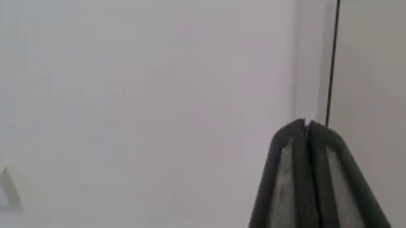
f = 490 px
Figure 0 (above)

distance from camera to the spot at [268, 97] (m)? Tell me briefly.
Looks like 0.855 m.
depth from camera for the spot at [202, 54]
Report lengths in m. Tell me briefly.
Approximately 0.821 m.
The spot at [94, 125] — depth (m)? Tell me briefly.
Somewhere near 0.923 m.
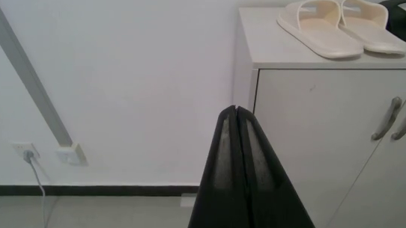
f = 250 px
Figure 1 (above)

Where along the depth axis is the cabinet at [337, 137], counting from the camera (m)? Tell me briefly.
The depth is 0.468 m.
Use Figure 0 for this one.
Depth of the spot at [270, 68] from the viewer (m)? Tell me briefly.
Around 0.822 m.
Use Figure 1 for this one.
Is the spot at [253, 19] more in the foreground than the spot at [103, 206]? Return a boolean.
True
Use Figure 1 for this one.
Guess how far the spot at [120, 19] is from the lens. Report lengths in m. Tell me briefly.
Somewhere near 0.648 m.
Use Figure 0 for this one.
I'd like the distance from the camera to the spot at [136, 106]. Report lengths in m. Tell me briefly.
0.890 m or so.
